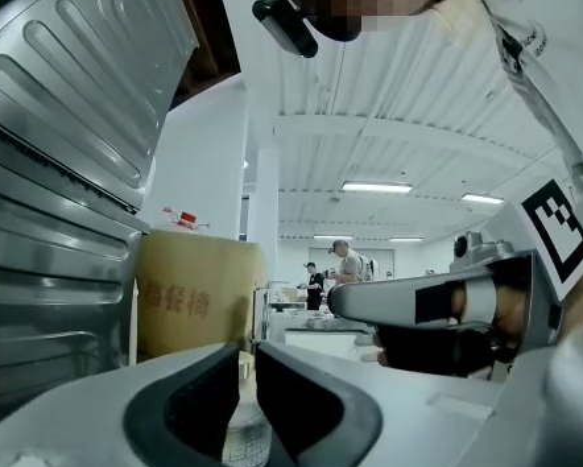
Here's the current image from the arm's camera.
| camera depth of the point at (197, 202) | 122.0 centimeters |
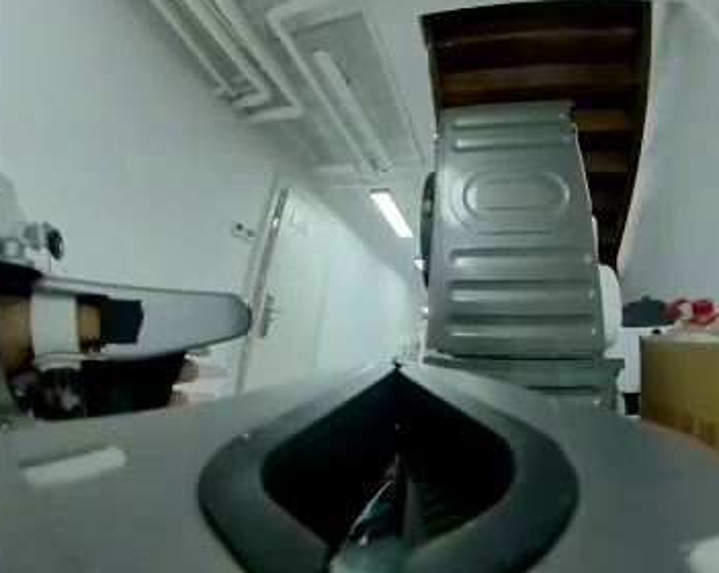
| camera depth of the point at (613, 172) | 141.4 centimeters |
